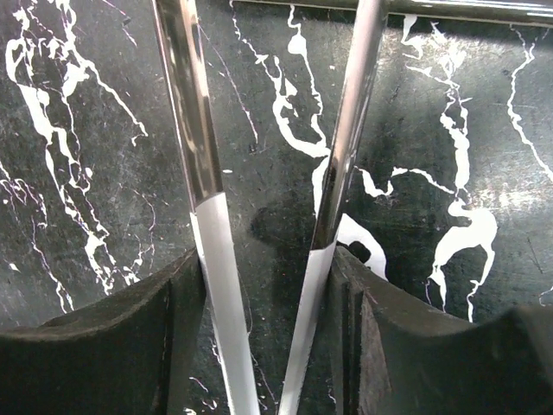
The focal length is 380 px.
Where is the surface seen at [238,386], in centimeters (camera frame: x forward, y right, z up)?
(15.0, -1.6, -7.2)

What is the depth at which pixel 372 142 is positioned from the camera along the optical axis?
0.135 metres

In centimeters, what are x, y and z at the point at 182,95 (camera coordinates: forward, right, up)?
(11.0, -2.7, 3.3)

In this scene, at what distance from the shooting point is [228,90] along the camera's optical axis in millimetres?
151

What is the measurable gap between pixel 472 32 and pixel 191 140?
0.094 metres

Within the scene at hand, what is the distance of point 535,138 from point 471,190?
0.024 metres

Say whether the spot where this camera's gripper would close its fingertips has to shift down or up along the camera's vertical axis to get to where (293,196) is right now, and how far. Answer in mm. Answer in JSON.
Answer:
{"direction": "up", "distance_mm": 23}

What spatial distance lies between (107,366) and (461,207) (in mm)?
118

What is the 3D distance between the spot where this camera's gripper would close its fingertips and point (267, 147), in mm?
43

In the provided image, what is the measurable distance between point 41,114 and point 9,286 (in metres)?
0.121

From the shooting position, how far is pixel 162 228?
0.182 meters

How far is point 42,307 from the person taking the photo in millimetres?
234

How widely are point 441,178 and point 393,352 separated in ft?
0.272

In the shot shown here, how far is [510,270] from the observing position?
0.128 meters

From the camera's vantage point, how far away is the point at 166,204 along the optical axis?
177 mm

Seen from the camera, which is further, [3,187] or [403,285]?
[3,187]

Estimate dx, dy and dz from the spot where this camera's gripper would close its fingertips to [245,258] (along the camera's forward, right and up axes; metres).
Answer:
(0.019, -0.009, -0.004)

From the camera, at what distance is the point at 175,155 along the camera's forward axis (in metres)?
0.168

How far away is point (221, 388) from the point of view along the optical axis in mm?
195

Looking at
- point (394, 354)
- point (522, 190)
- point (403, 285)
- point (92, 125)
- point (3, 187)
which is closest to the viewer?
point (394, 354)

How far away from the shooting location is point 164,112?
165 millimetres

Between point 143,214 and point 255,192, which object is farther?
point 143,214

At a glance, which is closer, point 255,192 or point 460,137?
point 460,137

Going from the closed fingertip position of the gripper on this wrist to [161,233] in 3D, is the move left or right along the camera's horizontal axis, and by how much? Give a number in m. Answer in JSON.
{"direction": "left", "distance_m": 0.051}

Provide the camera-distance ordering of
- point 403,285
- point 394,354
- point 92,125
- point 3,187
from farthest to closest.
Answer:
point 3,187 > point 92,125 > point 403,285 > point 394,354

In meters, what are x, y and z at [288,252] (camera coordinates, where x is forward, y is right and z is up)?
(0.160, 0.005, -0.019)

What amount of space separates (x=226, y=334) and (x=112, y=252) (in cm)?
9.3
